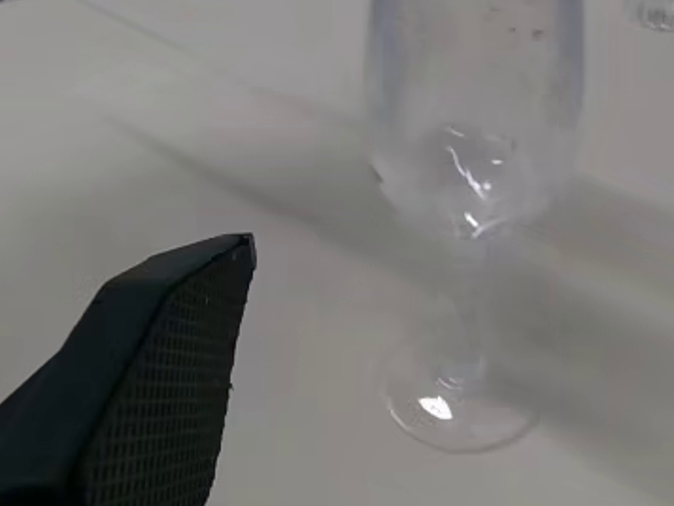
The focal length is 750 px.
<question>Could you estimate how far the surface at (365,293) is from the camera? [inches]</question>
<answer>roughly 14.4 inches</answer>
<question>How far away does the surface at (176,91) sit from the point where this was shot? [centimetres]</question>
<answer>roughly 55.8 centimetres</answer>
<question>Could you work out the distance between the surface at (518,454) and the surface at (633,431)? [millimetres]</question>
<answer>roughly 49 millimetres</answer>
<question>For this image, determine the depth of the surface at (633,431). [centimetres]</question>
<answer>roughly 29.5 centimetres</answer>
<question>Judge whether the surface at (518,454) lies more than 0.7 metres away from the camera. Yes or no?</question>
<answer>no</answer>
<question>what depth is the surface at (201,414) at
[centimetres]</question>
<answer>roughly 8.6 centimetres</answer>
